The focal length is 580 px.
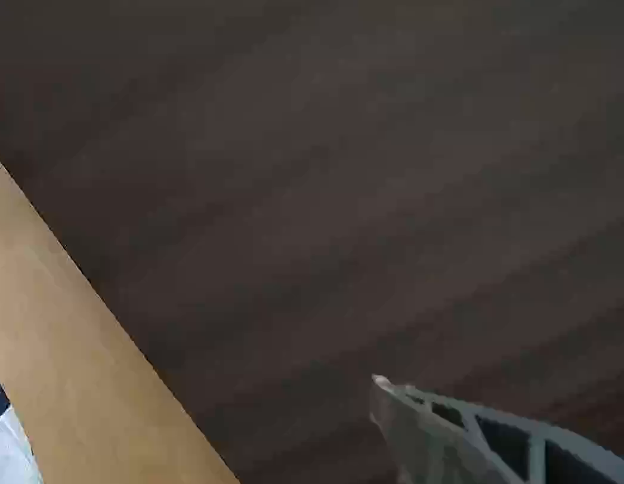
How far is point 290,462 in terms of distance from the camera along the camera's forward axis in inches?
48.98

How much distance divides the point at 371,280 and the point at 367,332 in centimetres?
11.1

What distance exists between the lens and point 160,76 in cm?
84.5

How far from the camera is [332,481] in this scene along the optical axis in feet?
4.22

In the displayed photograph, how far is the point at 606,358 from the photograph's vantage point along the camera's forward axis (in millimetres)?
1246

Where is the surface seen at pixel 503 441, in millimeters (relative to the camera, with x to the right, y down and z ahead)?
(29, 30, 91)

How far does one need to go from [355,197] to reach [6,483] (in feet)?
2.69

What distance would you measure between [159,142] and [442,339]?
0.65 m

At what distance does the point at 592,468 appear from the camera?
0.08 metres

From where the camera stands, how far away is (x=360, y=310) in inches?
42.85

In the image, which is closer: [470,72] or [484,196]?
[470,72]

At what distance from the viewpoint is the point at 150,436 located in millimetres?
416

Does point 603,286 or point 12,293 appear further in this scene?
point 603,286

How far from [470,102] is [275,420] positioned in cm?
70.0

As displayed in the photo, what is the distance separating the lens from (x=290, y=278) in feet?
3.40

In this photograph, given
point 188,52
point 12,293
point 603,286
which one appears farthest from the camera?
point 603,286

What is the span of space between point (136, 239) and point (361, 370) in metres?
0.51

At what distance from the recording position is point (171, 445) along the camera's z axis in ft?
1.45

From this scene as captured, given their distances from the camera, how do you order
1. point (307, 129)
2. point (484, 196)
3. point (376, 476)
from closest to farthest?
1. point (307, 129)
2. point (484, 196)
3. point (376, 476)

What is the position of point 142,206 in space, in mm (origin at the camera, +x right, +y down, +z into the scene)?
(-273, -60, 932)

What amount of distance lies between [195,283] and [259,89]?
1.165 ft

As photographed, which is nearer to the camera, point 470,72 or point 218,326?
point 470,72

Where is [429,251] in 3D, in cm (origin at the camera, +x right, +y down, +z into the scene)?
(20.7, 1.6, 105.5)
